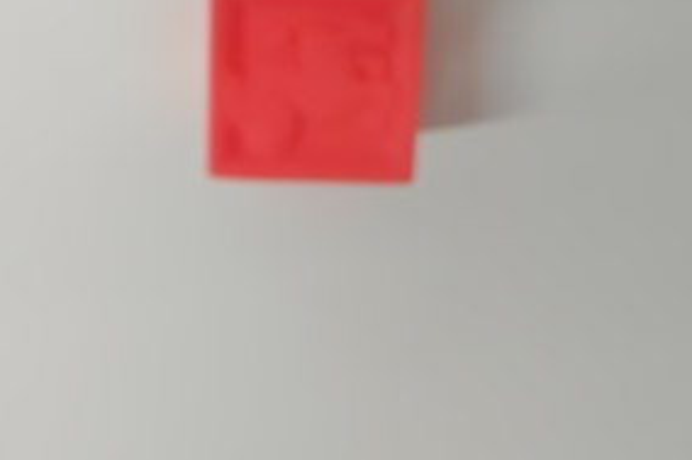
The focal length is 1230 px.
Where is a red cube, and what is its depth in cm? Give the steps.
Location: (315, 47)
Opposite edges: (212, 61), (419, 69)
Size in pixels = sqrt((419 - 212)**2 + (69 - 61)**2) = 207 px
Real size ~ 5.2 cm
Depth = focal length * real size / size in pixels = 1230 * 5.2 / 207 = 30.9 cm
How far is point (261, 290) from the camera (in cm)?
38.1
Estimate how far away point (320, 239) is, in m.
0.376
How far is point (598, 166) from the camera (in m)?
0.369
